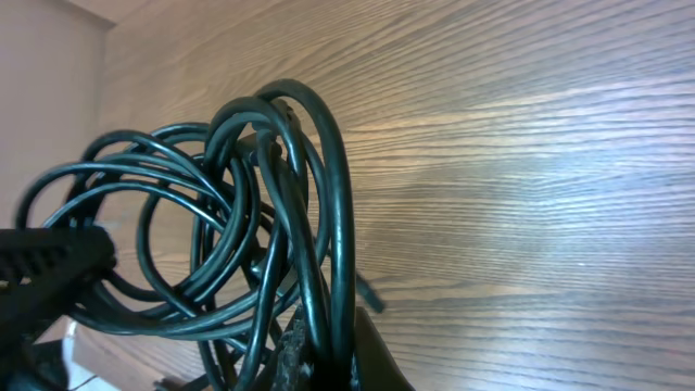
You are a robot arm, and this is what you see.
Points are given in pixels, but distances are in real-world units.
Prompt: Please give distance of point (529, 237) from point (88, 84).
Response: I'd say 1021 millimeters.

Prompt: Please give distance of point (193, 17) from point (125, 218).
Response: I'd say 423 millimeters.

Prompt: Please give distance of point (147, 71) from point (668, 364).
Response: I'd say 890 millimeters.

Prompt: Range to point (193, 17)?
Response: Maybe 651 millimeters.

